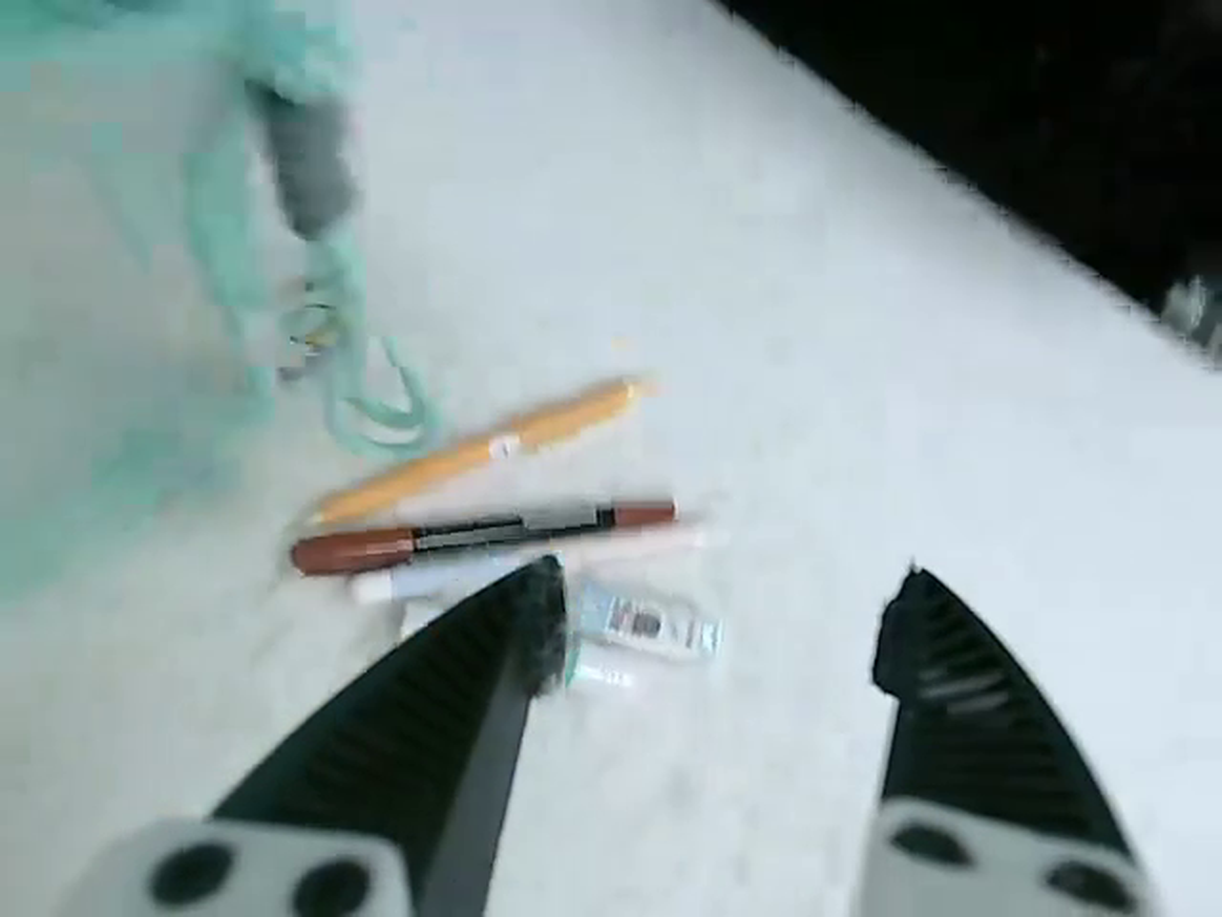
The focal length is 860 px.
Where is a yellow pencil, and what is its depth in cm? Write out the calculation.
Position in the image: (548, 425)
Edge pixels: (316, 514), (647, 387)
Apparent span = sqrt((647 - 316)^2 + (514 - 387)^2) = 355 px
Real span: about 14.3 cm
Depth = focal length * real span / apparent span = 860 * 14.3 / 355 = 34.6 cm
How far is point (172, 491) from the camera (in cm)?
30.8
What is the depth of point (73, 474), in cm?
30.3
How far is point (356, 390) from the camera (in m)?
0.338
